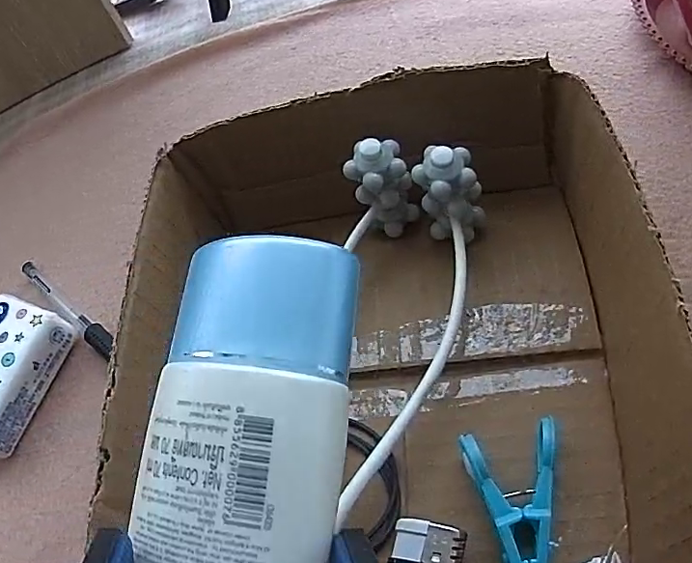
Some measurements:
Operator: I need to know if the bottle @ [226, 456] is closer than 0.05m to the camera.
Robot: no
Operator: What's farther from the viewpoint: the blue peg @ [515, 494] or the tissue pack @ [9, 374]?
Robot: the tissue pack
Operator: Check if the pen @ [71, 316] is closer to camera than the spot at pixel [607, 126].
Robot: no
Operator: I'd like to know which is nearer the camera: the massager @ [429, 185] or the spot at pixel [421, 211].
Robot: the massager @ [429, 185]
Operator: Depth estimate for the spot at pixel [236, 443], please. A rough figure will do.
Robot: 11cm
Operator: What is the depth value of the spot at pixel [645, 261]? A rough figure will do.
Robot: 17cm
